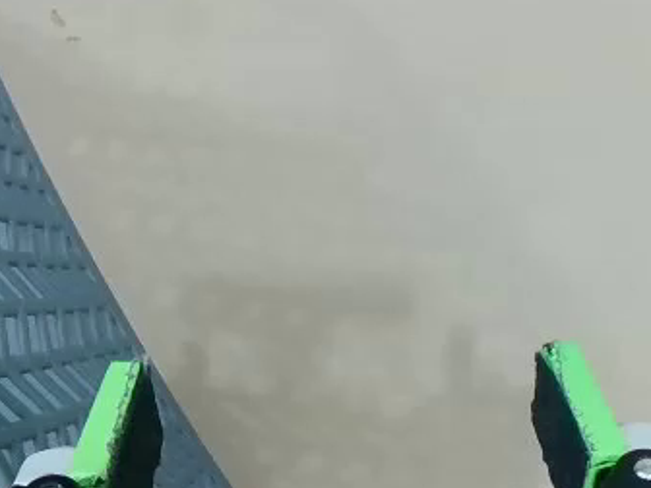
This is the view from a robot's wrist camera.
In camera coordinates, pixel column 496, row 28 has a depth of 24.5 centimetres.
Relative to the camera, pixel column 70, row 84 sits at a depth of 26.9 centimetres.
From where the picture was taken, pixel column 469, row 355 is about 24.6 centimetres away.
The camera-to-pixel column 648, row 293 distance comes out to 23.7 centimetres.
